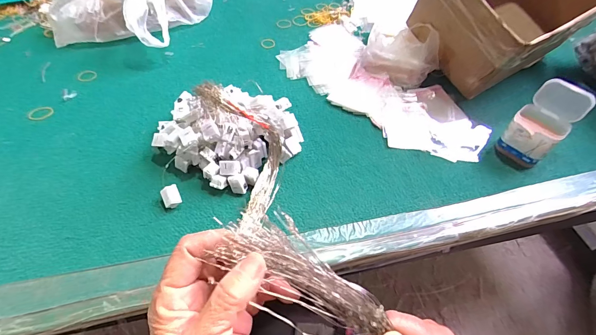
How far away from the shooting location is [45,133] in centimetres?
50.1

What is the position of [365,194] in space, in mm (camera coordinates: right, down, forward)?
(95, 39, 443)

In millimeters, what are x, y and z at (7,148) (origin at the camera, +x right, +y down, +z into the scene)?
(-440, -28, 478)

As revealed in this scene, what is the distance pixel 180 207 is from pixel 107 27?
1.530 ft

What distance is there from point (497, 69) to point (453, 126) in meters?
0.11

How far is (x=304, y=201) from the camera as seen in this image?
43.4 centimetres

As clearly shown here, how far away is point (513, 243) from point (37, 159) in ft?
4.12

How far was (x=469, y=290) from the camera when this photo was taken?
93.5 centimetres

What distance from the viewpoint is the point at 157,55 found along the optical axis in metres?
0.64

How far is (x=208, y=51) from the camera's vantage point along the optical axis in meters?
0.66

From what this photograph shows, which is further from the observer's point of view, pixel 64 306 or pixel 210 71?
pixel 210 71

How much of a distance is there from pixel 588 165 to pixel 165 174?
0.64 metres

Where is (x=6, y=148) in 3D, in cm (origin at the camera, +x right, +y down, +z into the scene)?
(-44.2, -2.8, 47.8)

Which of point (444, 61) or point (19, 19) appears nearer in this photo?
point (444, 61)

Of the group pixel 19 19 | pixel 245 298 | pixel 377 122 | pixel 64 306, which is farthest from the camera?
pixel 19 19

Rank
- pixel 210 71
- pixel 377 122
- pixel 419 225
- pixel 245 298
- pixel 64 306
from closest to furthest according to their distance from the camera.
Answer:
pixel 245 298
pixel 64 306
pixel 419 225
pixel 377 122
pixel 210 71

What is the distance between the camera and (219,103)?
0.39m

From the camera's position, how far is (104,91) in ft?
1.86

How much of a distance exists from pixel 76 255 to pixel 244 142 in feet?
0.80

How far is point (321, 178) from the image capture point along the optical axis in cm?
45.8

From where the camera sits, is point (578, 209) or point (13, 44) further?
point (13, 44)

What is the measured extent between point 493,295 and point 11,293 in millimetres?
1097

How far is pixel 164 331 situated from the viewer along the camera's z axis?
0.608ft
